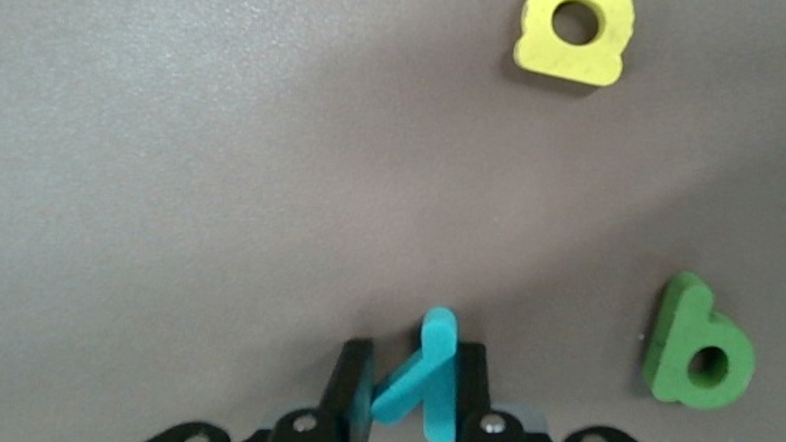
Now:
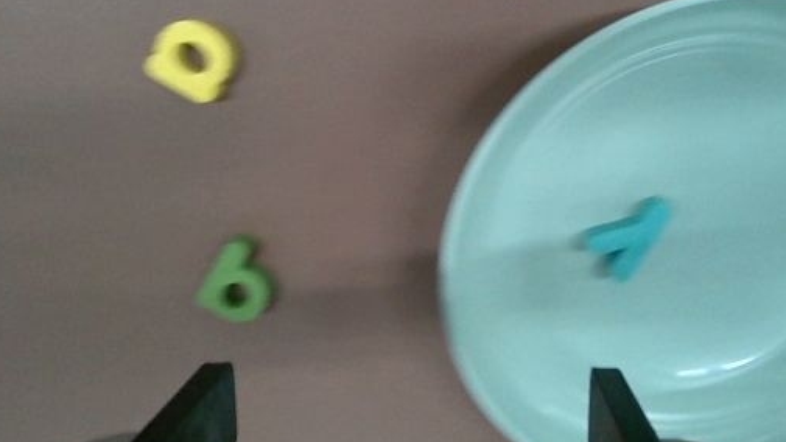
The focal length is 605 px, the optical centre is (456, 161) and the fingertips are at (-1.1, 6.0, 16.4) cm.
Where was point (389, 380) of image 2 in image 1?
out of view
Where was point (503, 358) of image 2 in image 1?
out of view
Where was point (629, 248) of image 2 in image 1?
out of view
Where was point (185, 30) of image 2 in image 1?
out of view
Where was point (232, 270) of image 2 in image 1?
[703, 325]
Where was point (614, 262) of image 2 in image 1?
out of view
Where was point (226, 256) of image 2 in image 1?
[686, 303]
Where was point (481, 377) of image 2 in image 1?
out of view
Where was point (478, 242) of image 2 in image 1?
out of view
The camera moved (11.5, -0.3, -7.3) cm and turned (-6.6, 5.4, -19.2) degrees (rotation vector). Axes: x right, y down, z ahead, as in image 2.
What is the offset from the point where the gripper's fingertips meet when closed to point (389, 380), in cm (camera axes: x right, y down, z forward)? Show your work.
Same point in image 1: out of view, so can't triangulate
Depth ≈ 25.4 cm
Right of the camera = (x − centre x) × depth ÷ focal length = (389 − 456) × 25.4 ÷ 605 = -2.8 cm
Down from the camera = (y − centre y) × depth ÷ focal length = (380 − 161) × 25.4 ÷ 605 = 9.2 cm
From the fingertips = (right, down, depth) − fingertips = (-2.8, 9.2, 25.4) − (-1.1, 6.0, 16.4) = (-1.7, 3.2, 9.0) cm
Would closing now pinch that exact spot? no
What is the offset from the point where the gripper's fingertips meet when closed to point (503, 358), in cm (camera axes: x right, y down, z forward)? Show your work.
Same point in image 1: out of view, so can't triangulate
Depth ≈ 23.3 cm
Right of the camera = (x − centre x) × depth ÷ focal length = (503 − 456) × 23.3 ÷ 605 = 1.8 cm
Down from the camera = (y − centre y) × depth ÷ focal length = (358 − 161) × 23.3 ÷ 605 = 7.6 cm
From the fingertips = (right, down, depth) − fingertips = (1.8, 7.6, 23.3) − (-1.1, 6.0, 16.4) = (2.9, 1.6, 6.9) cm
Would closing now pinch that exact spot? no
